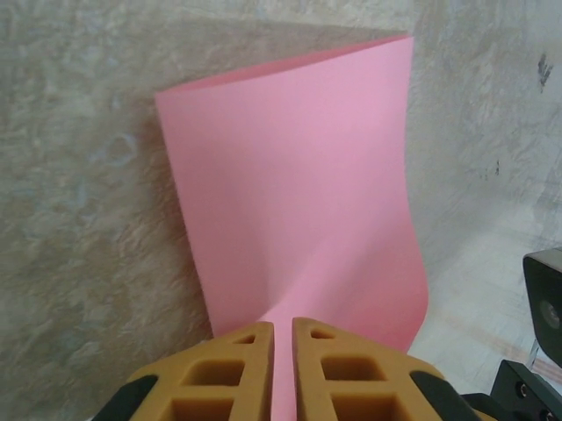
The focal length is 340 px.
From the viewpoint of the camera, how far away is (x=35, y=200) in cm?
6.1

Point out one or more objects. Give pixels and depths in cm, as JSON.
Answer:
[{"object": "tabletop", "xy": [79, 219], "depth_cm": 6.6}]

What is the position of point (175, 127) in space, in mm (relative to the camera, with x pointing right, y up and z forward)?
(-22, 17, 72)

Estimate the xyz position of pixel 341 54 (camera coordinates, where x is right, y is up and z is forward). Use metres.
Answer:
(0.018, 0.044, 0.097)

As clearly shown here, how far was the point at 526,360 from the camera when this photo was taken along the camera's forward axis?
21.75 inches

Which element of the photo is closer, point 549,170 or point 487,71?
point 487,71

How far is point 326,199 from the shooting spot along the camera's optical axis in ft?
0.356

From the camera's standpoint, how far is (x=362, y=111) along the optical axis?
0.356 feet

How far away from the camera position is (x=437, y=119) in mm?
147

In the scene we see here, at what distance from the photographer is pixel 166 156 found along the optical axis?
0.244ft

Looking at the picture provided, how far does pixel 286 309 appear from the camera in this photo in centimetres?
11.0

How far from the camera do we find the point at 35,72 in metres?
0.056

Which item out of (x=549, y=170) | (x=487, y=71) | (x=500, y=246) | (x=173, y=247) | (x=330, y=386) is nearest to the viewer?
(x=330, y=386)

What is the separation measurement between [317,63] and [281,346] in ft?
0.285

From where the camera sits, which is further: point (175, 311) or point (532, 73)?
point (532, 73)

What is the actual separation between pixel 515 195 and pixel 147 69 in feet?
0.913

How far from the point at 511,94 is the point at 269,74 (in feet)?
0.592

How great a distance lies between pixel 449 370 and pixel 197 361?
266mm
